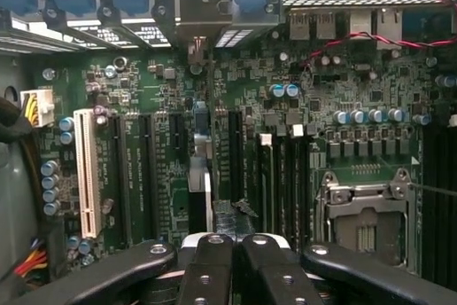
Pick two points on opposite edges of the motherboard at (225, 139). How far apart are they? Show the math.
Actual size: about 27.4 cm
Edges: (41, 138), (423, 141)
Size in the image = sqrt((423 - 41)^2 + (141 - 138)^2) = 382 px
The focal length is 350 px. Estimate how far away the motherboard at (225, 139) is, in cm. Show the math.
Distance from the camera = focal length * actual size / size in the image = 350 * 27.4 / 382 = 25.1 cm
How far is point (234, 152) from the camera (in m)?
0.244
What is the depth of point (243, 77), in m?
0.245
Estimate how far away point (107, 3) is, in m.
0.127
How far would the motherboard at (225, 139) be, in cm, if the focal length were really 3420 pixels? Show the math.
Distance from the camera = focal length * actual size / size in the image = 3420 * 27.4 / 382 = 245.3 cm
